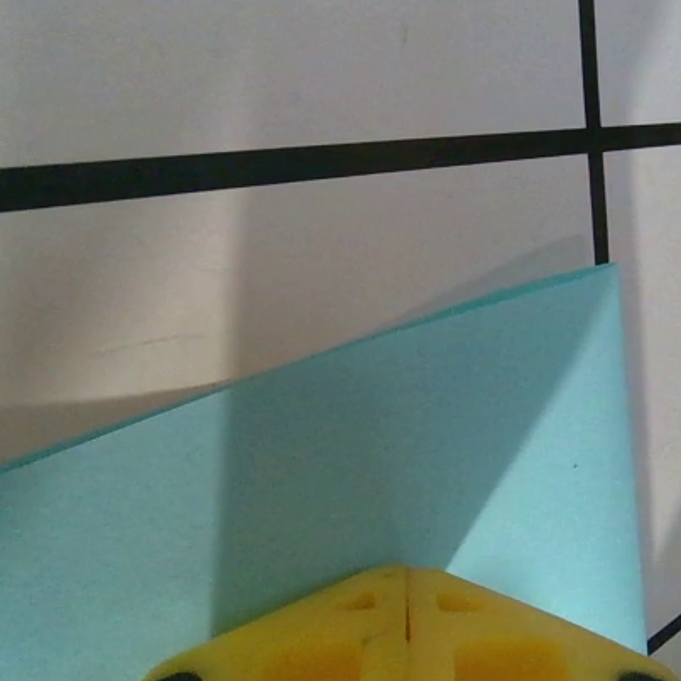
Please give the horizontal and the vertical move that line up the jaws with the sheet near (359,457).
Move 5 millimetres left and 22 millimetres up to align with the sheet near (359,457).

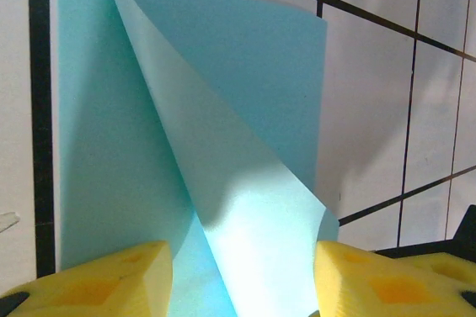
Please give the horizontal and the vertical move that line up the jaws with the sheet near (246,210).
Move 1 millimetre right and 12 millimetres up to align with the sheet near (246,210).

